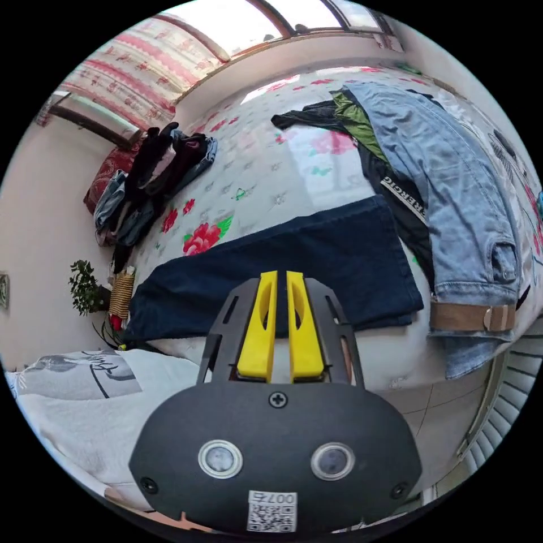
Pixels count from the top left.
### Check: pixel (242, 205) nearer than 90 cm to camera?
Yes

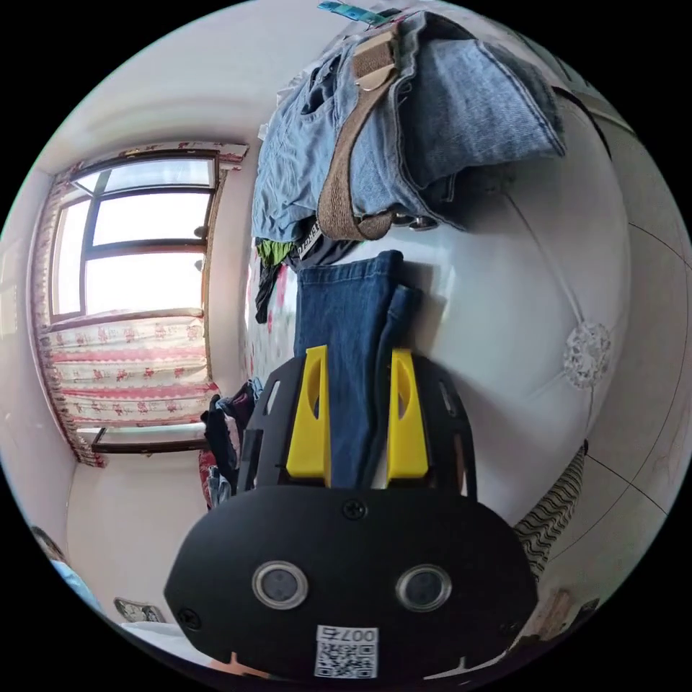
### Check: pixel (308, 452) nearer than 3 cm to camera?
No

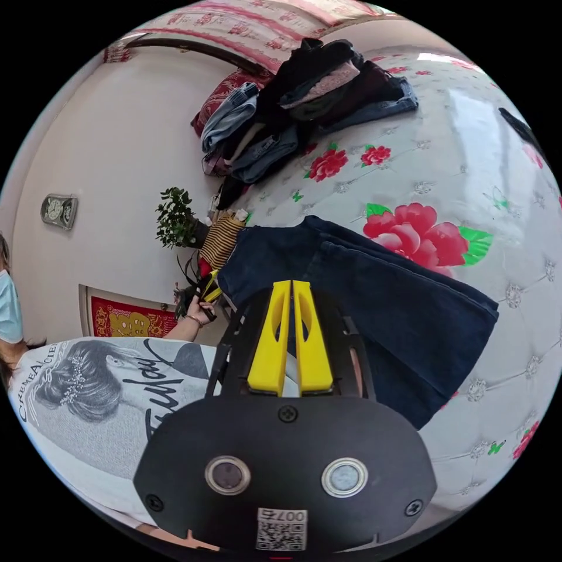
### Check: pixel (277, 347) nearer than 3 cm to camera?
No

